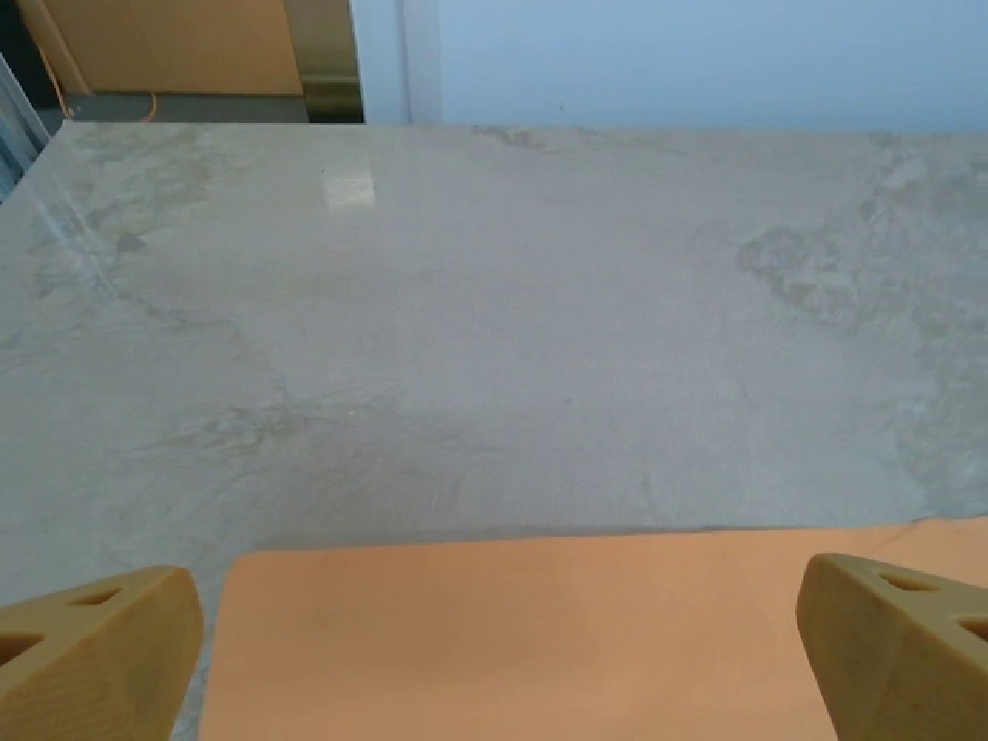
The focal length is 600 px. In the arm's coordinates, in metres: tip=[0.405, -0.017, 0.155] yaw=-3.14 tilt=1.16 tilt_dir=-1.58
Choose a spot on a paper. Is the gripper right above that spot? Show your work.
Paper: pixel (556, 635)
Where the gripper would land: (479, 739)
Error right in the picture ≈ 0.028 m
Error up in the picture ≈ 0.034 m
Picture right, in the arm's axes = (cos(yaw), sin(yaw)) = (cos(-3.14), sin(-3.14)) = (-1.000, -0.002)
Picture up, in the arm's axes = (-sin(yaw), cos(yaw)) = (0.002, -1.000)
Move = error right × picture right + error up × picture up = 0.028 × (-1.000, -0.002) + 0.034 × (0.002, -1.000) = (-0.028, -0.034) m
New position = tip + move = (0.405, -0.017) + (-0.028, -0.034) = (0.377, -0.051) m
Length of the move = √((-0.028)² + (-0.034)²) = 0.044 m
Lined up (within 0.02 m)? 0.044 ≥ 0.02, so no
